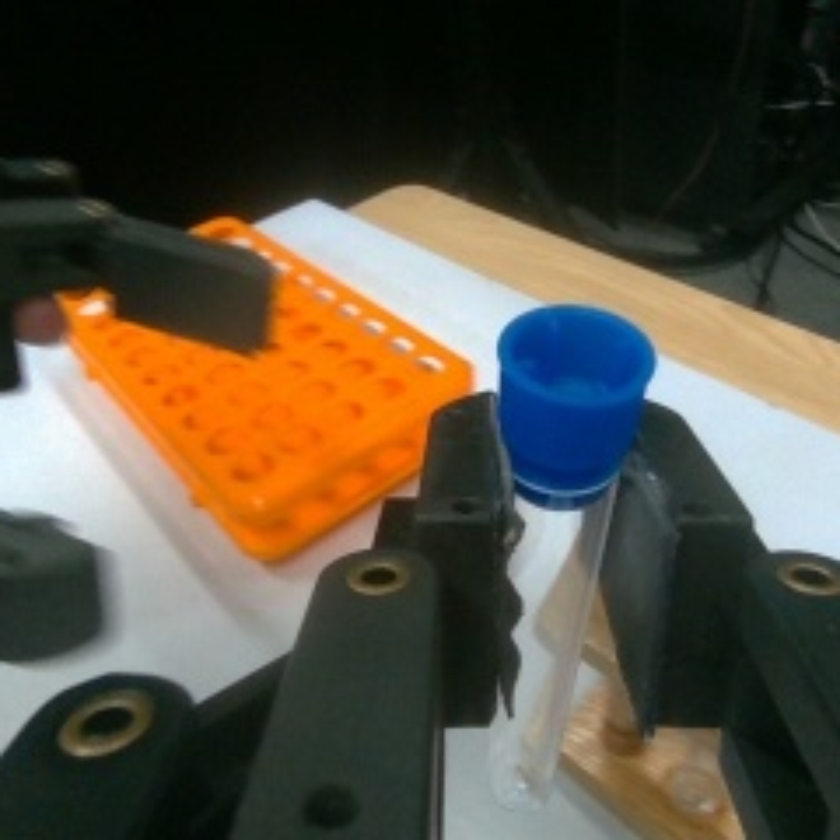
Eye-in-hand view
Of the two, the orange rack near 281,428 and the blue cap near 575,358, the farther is the orange rack.
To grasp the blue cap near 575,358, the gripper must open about 1.3 cm.
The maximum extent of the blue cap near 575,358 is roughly 2.0 cm.
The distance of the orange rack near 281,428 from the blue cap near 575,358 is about 26.8 cm.
